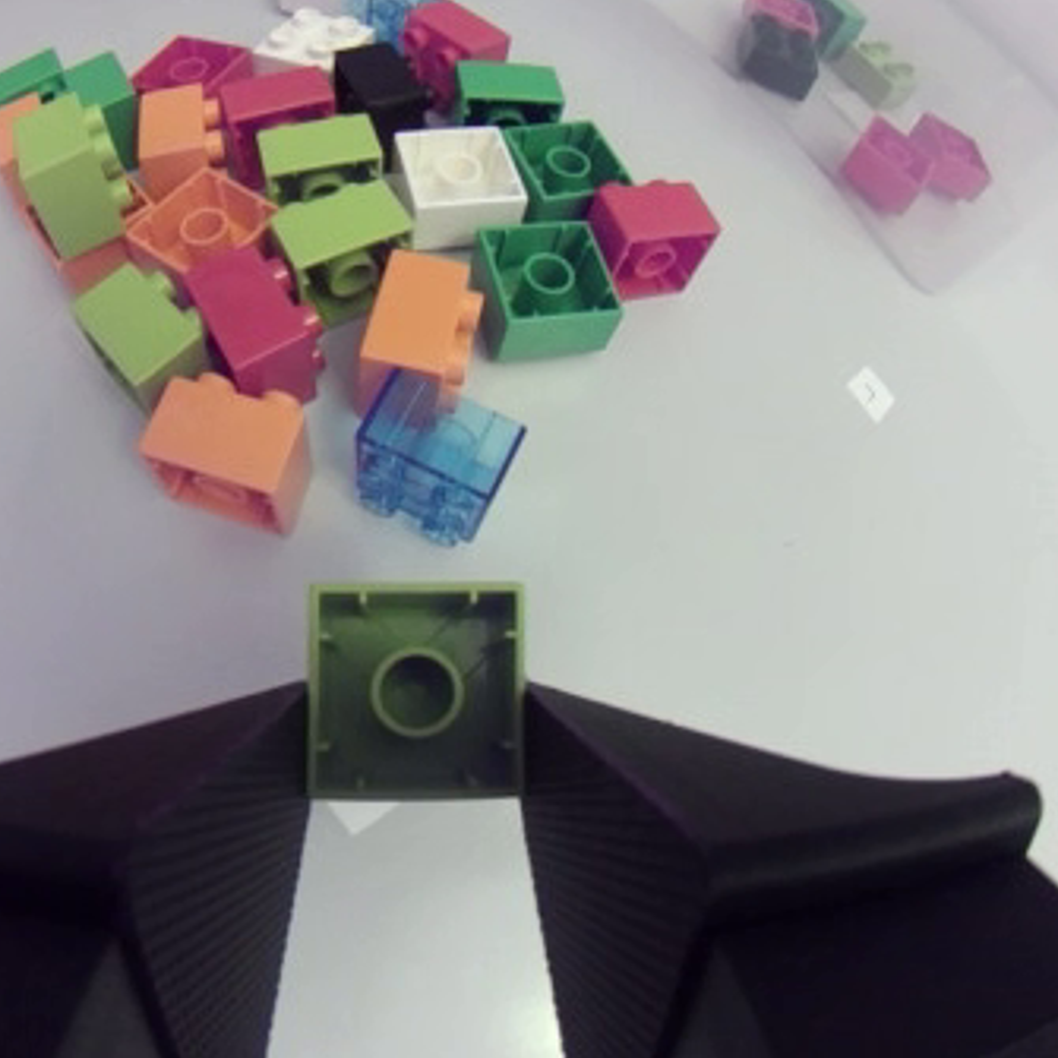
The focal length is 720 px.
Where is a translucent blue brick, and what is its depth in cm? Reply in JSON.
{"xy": [437, 453], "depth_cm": 14.7}
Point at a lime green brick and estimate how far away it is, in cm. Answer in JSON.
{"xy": [143, 330], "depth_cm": 15.1}
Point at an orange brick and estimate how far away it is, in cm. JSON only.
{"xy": [225, 440], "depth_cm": 14.4}
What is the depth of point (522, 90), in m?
0.187
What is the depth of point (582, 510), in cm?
17.9
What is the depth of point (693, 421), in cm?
19.0
